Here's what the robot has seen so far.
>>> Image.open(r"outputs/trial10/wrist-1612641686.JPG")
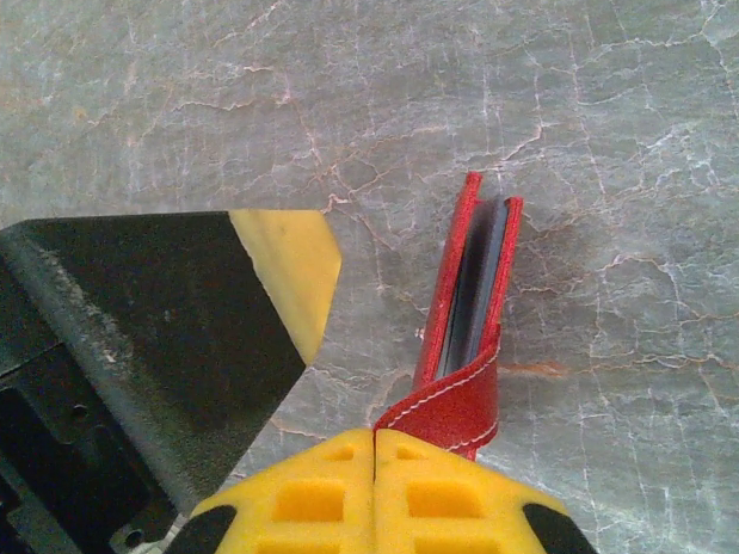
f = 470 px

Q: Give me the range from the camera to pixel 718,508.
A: 15.6cm.
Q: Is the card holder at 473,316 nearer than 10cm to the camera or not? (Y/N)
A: N.
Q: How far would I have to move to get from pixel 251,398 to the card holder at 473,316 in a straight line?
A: 11.4cm.
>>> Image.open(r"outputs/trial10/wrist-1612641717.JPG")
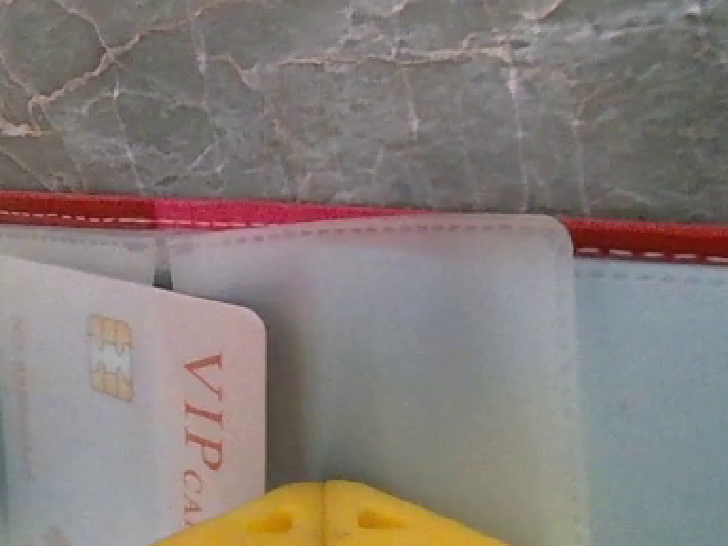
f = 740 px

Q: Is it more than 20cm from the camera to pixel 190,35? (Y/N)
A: N.
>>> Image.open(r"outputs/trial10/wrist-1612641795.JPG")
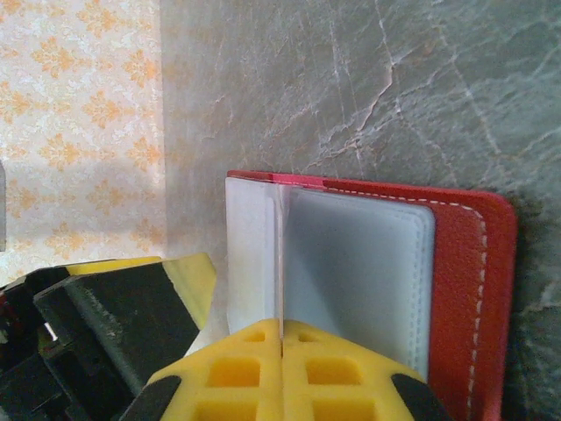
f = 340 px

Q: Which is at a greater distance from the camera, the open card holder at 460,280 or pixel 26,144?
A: Pixel 26,144.
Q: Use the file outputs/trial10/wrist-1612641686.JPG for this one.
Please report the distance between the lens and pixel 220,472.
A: 8.8cm.
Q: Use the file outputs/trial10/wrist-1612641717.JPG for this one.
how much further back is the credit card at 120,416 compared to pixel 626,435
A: 3.2cm.
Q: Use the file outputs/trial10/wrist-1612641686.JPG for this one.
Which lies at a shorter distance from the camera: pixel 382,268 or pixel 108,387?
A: Pixel 108,387.
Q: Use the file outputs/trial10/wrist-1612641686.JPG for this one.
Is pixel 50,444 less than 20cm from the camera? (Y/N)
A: Y.
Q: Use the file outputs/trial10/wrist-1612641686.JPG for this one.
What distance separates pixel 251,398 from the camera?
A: 9.2cm.
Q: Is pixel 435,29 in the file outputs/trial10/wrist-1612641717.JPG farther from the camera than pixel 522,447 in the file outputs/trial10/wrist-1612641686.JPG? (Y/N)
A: N.
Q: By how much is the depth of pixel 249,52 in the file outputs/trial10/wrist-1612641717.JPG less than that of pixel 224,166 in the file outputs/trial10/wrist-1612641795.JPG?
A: 13.4cm.
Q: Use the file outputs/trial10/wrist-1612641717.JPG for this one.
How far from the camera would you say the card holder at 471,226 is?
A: 8.5cm.
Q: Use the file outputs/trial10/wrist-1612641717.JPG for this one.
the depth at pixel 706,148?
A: 7.4cm.
